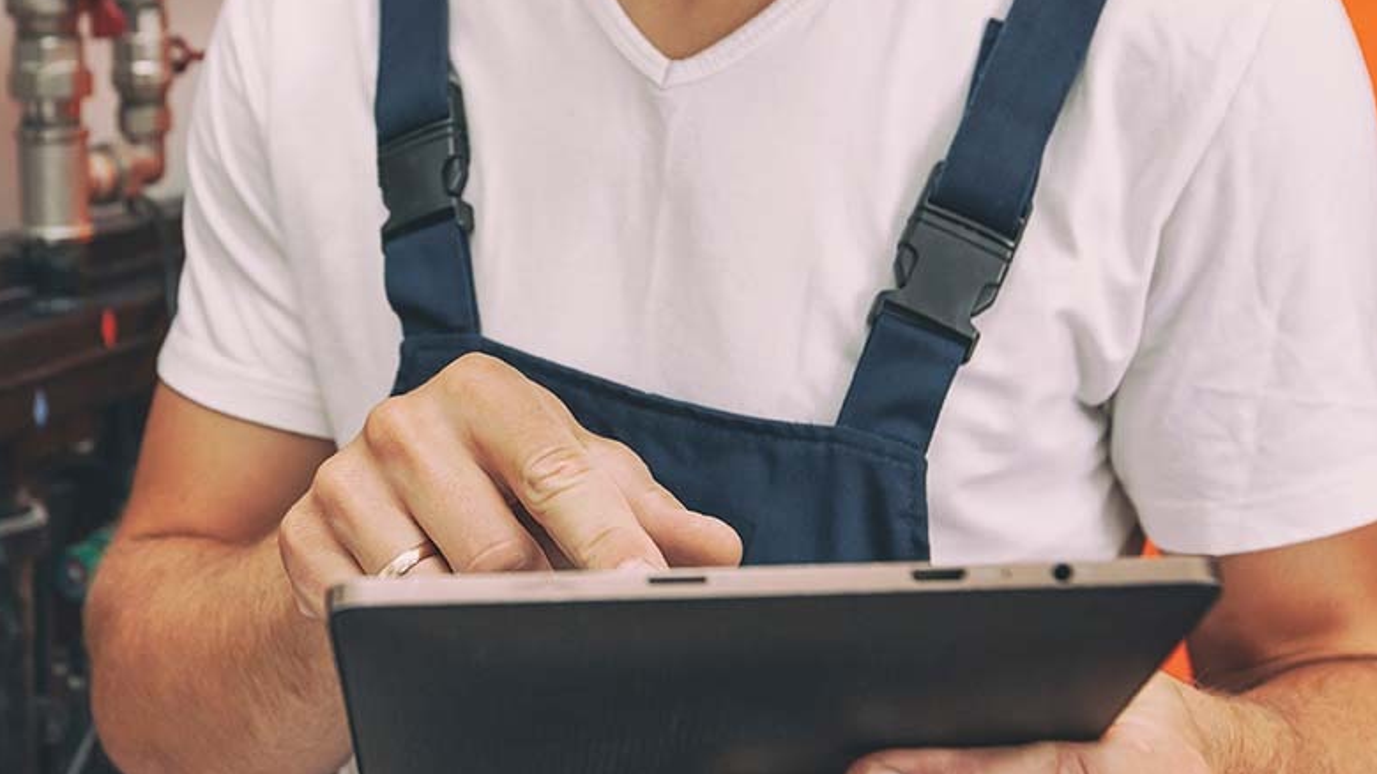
<question>Do you think the black tablet @ (699, 705) or the black plastic buckle @ (948, 271) is closer to the camera? Answer in a sentence.</question>
<answer>Of the black tablet @ (699, 705) and the black plastic buckle @ (948, 271), the shallower in depth is the black tablet.</answer>
<question>How long is the black plastic buckle @ (948, 271), measured along its longest visible side? Round it. Answer in a sentence.</question>
<answer>The overall length of the black plastic buckle @ (948, 271) works out to 0.06 m.</answer>
